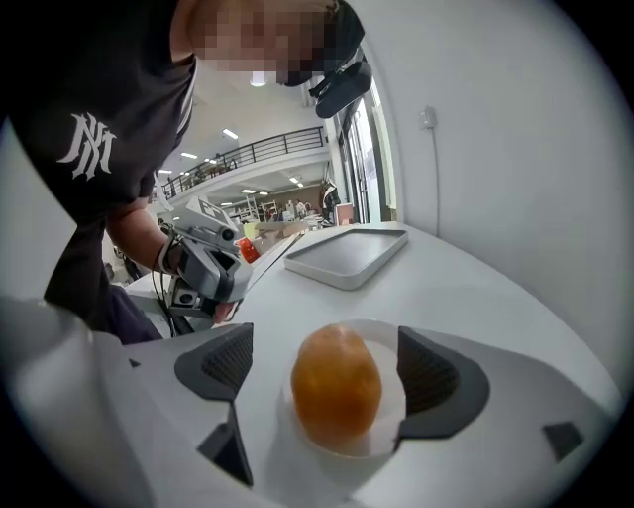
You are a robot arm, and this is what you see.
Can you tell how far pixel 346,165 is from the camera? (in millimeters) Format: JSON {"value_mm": 3591}
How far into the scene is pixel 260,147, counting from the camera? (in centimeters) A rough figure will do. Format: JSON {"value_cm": 450}
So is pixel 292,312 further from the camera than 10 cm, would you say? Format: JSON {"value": true}
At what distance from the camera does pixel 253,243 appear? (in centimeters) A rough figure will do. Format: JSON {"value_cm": 82}
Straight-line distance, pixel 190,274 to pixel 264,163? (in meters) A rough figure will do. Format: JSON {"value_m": 5.83}
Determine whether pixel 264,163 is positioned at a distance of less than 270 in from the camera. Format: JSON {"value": true}
